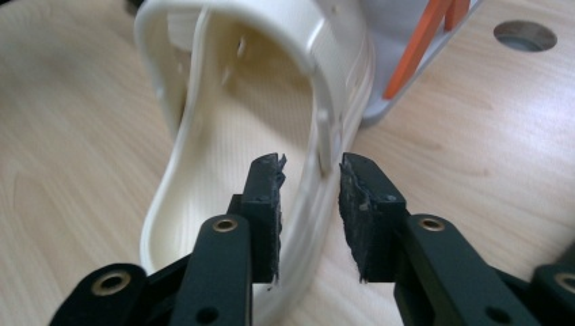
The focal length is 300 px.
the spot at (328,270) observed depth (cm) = 16.9
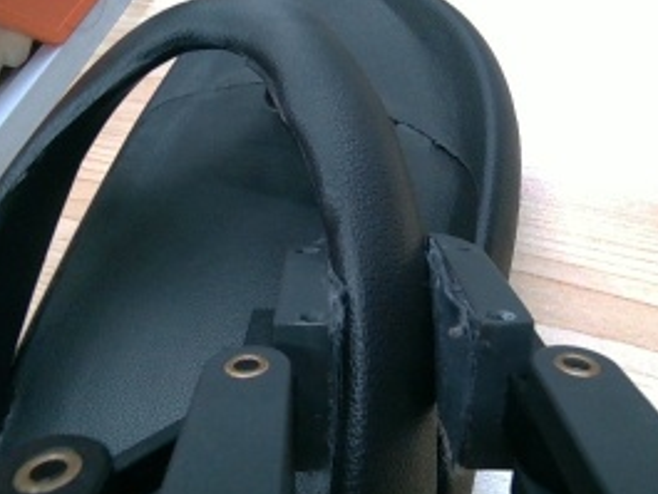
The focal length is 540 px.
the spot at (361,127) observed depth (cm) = 9.1
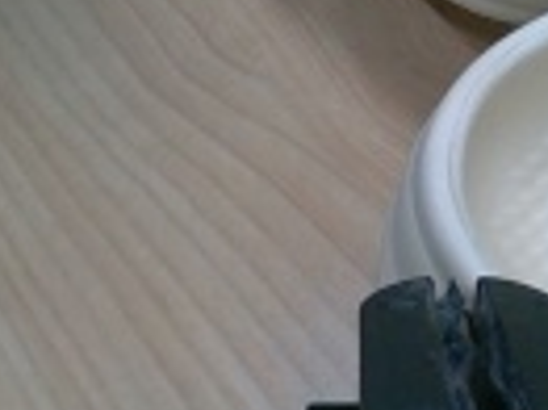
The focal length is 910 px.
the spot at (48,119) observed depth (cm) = 22.0
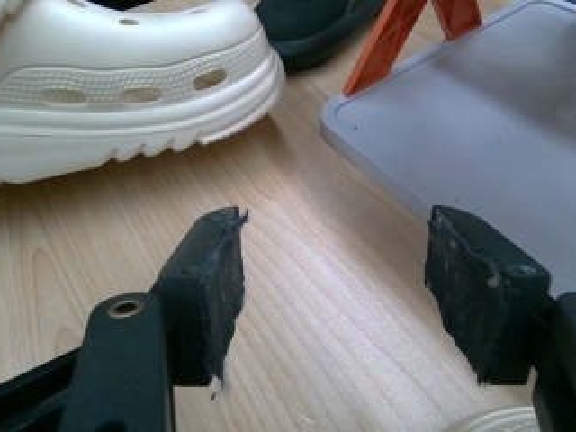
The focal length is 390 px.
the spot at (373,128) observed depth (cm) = 25.4
